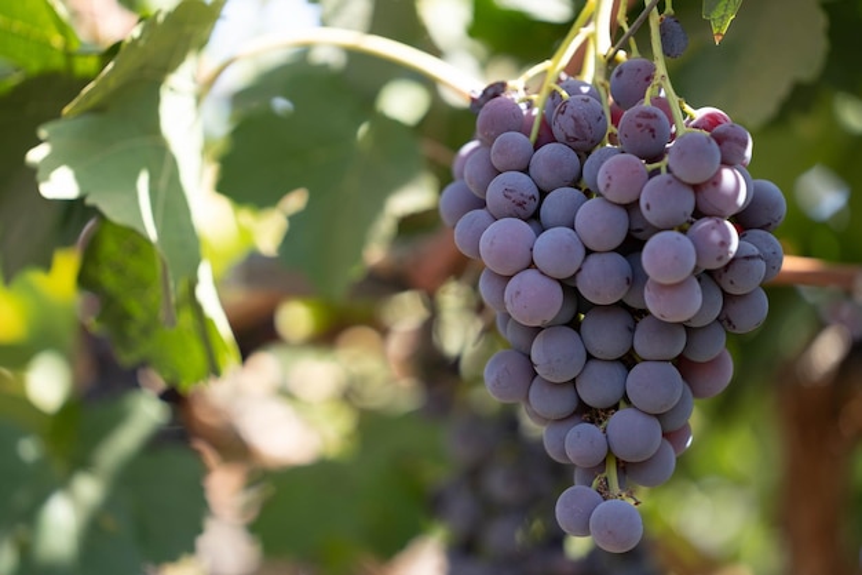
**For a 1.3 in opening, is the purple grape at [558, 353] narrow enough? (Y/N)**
Y.

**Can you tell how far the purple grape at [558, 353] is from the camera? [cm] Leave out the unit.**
44.2

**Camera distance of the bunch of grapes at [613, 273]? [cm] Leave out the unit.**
43.4

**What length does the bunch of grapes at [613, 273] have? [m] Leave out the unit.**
0.134

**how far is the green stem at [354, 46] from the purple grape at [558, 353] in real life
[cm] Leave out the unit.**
19.1

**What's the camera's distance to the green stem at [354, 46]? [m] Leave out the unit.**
0.584

